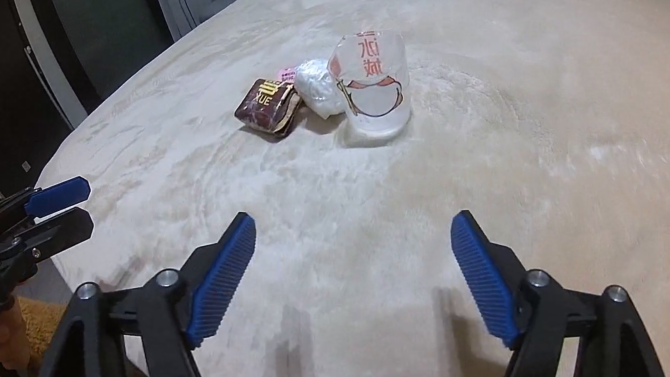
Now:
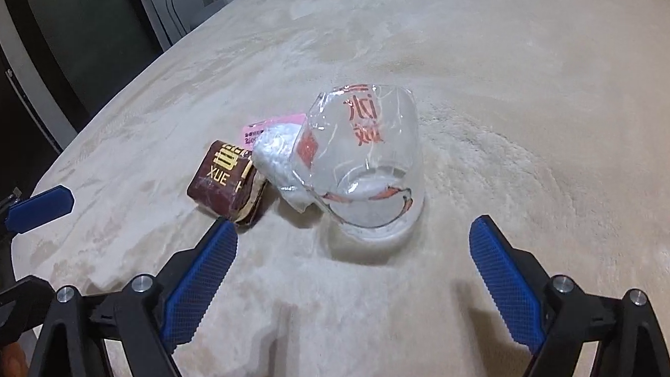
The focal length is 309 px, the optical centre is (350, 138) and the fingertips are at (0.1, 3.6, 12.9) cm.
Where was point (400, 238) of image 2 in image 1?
[396, 132]
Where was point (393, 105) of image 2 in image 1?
[390, 40]
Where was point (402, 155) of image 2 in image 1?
[397, 73]
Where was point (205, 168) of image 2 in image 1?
[251, 96]
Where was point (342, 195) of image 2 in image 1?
[360, 82]
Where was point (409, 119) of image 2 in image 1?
[401, 53]
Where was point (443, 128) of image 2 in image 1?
[425, 72]
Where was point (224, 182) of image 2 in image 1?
[267, 103]
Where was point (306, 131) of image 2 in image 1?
[334, 57]
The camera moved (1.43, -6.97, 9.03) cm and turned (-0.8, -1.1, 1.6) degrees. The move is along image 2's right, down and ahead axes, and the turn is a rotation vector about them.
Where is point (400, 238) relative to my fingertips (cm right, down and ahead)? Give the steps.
Match in image 1: (396, 132)
Lens distortion: small
Corrected for the turn = (396, 132) rotated by (0.8, 1.1, -1.6) degrees = (402, 126)
Parallax in y = 126 - 238 = -112 px
Pixels from centre = 126 - 138 = -12 px
Depth = (focal length × move down - pixels from centre × move ahead) / parallax = (309 × (-6.97) - (-12) × 9.03) / (-112) = (-2153.73 - (-108.36)) / (-112) = -2045.37 / (-112) = 18.3 cm
Right of the camera ≈ 3.1 cm
Down from the camera ≈ 6.1 cm
From the fingertips = (right, down, depth) - fingertips = (3.1, 6.1, 18.3) - (0.1, 3.6, 12.9) = (3.0, 2.5, 5.4) cm
Between the fingers? no
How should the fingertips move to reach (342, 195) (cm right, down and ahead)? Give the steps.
Match in image 1: (360, 82)
Lens distortion: small
Corrected for the turn = (360, 82) rotated by (0.8, 1.1, -1.6) degrees = (364, 77)
Parallax in y = 77 - 195 = -118 px
Pixels from centre = 77 - 138 = -61 px
Depth = (focal length × move down - pixels from centre × move ahead) / parallax = (309 × (-6.97) - (-61) × 9.03) / (-118) = (-2153.73 - (-550.83)) / (-118) = -1602.9 / (-118) = 13.6 cm
Right of the camera = (x - centre x) × depth / focal length = (342 - 350) × 13.6 / 309 = -0.4 cm
Down from the camera = (y - centre y) × depth / focal length = (195 - 138) × 13.6 / 309 = 2.5 cm
From the fingertips = (right, down, depth) - fingertips = (-0.4, 2.5, 13.6) - (0.1, 3.6, 12.9) = (-0.5, -1.1, 0.7) cm
Between the fingers? maybe
